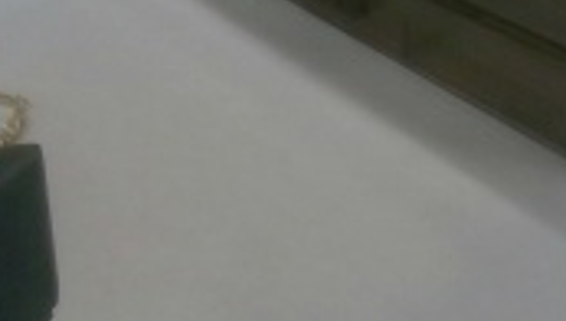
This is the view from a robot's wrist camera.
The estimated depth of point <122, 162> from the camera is 0.241 metres.
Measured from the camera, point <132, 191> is 0.230 metres away.
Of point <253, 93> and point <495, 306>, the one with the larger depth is point <253, 93>.
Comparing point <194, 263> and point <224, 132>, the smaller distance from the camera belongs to point <194, 263>.
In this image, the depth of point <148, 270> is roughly 0.207 metres.
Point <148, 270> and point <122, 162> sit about 0.048 metres from each other.
